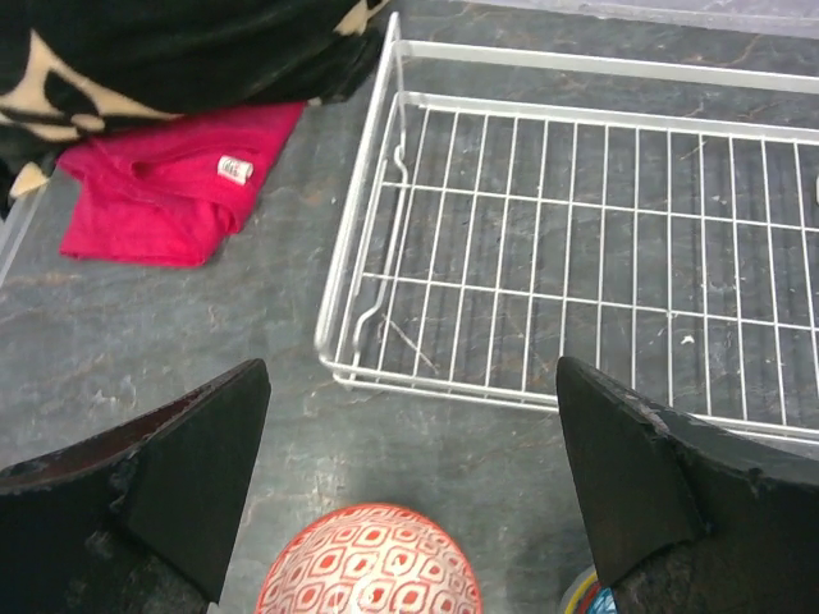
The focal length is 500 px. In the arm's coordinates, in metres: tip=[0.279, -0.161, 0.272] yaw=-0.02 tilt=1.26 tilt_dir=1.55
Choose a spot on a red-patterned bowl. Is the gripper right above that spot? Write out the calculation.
Red-patterned bowl: pixel (371, 557)
Where the gripper would land: (413, 452)
Error right in the image ≈ -0.022 m
Error up in the image ≈ -0.063 m
Image right, in the arm's axes = (cos(yaw), sin(yaw)) = (cos(-0.02), sin(-0.02)) = (1.000, -0.020)
Image up, in the arm's axes = (-sin(yaw), cos(yaw)) = (0.020, 1.000)
Move = error right * image right + error up * image up = -0.022 * (1.000, -0.020) + (-0.063) * (0.020, 1.000) = (-0.023, -0.063) m
Goal = tip + move = (0.279, -0.161) + (-0.023, -0.063) = (0.256, -0.224) m
Length of the move = sqrt((-0.023)^2 + (-0.063)^2) = 0.067 m
Lined up (within 0.02 m)? 0.067 >= 0.02, so no
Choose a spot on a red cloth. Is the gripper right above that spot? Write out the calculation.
Red cloth: pixel (158, 204)
Where the gripper would land: (413, 452)
Error right in the image ≈ -0.221 m
Error up in the image ≈ 0.208 m
Image right, in the arm's axes = (cos(yaw), sin(yaw)) = (cos(-0.02), sin(-0.02)) = (1.000, -0.020)
Image up, in the arm's axes = (-sin(yaw), cos(yaw)) = (0.020, 1.000)
Move = error right * image right + error up * image up = -0.221 * (1.000, -0.020) + 0.208 * (0.020, 1.000) = (-0.217, 0.212) m
Goal = tip + move = (0.279, -0.161) + (-0.217, 0.212) = (0.062, 0.051) m
Length of the move = sqrt((-0.217)^2 + 0.212^2) = 0.303 m
Lined up (within 0.02 m)? 0.303 >= 0.02, so no
